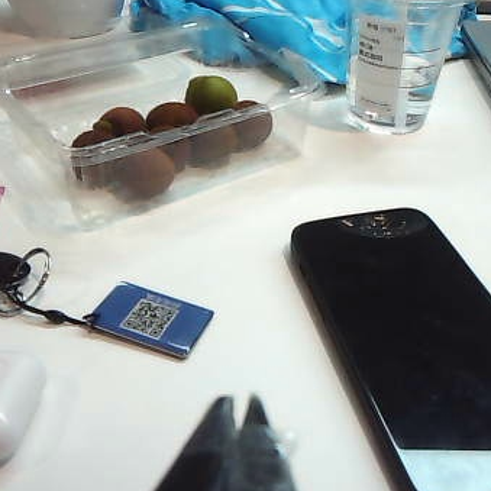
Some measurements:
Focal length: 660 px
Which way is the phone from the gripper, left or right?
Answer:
Right for the phone.
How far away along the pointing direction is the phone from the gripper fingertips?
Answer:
About 144 mm.
